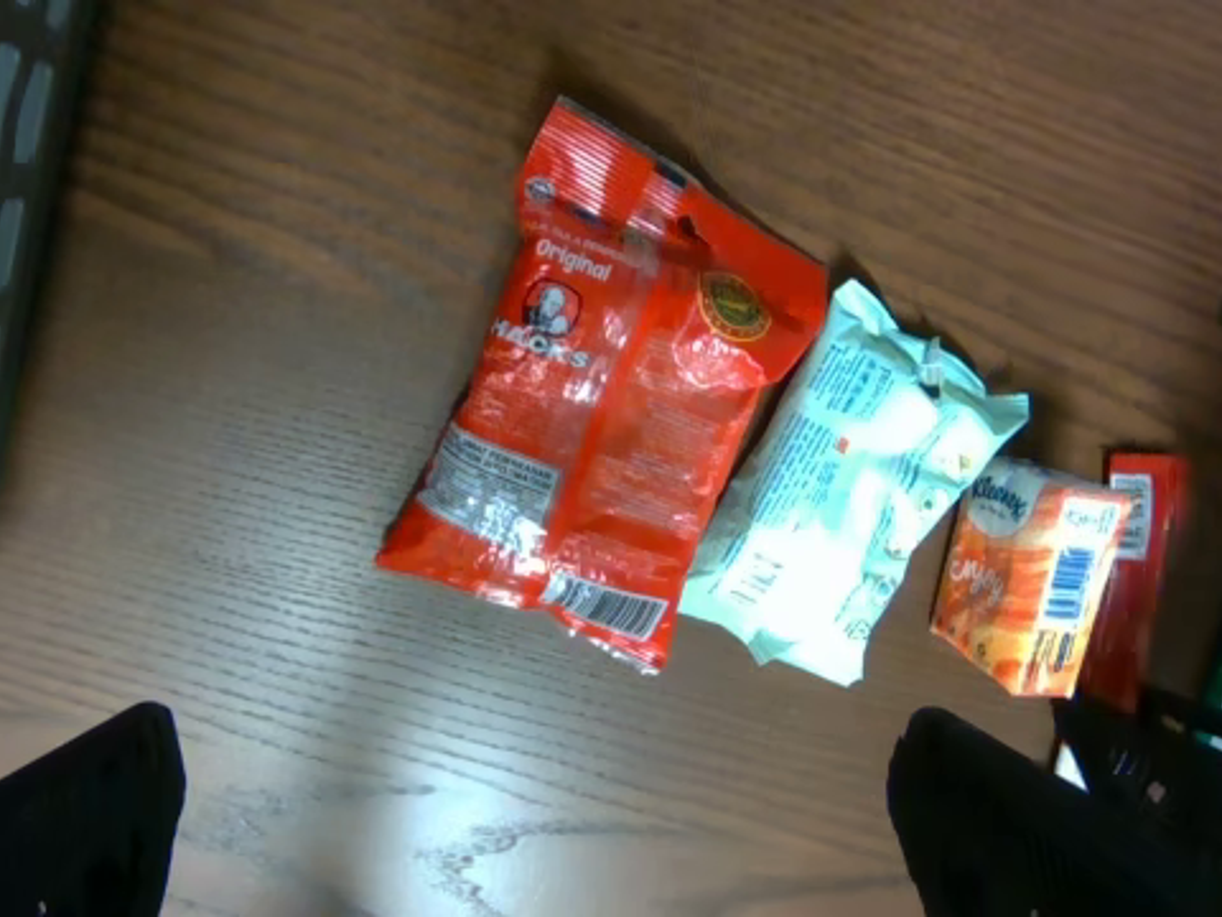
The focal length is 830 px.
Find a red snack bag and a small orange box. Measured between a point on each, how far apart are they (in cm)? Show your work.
Red snack bag: pixel (663, 304), depth ≈ 25.8 cm
Small orange box: pixel (1042, 520), depth ≈ 27.1 cm
Gap in the image plane ≈ 14.5 cm
Depth gap = 27.1 − 25.8 = 1.3 cm
Straight-line distance = √(gap in the image plane² + depth gap²) = √(14.5² + 1.3²) = 14.6 cm
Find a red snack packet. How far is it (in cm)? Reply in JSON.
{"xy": [1149, 475], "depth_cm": 31.9}
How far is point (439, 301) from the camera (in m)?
0.29
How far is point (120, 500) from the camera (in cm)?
29.2
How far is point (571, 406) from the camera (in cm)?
26.5
